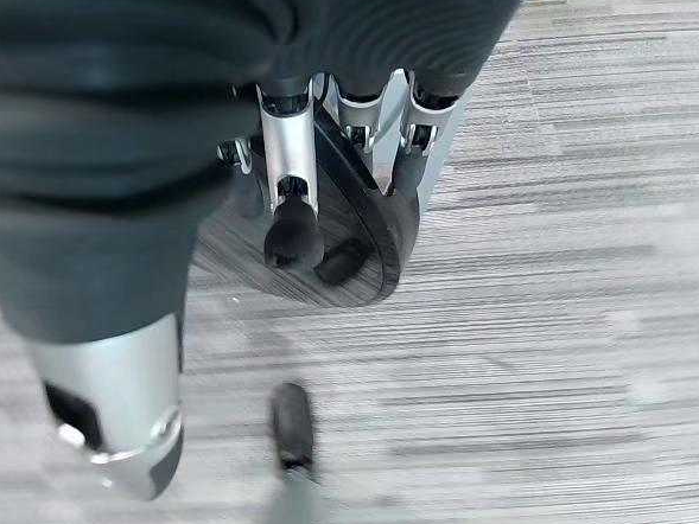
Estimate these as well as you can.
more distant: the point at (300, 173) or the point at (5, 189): the point at (300, 173)
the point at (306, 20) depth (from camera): 6 cm
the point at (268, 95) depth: 11 cm
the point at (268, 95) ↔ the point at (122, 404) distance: 9 cm
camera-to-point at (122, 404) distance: 6 cm
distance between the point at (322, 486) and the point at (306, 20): 63 cm
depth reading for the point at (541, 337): 61 cm
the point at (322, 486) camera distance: 56 cm
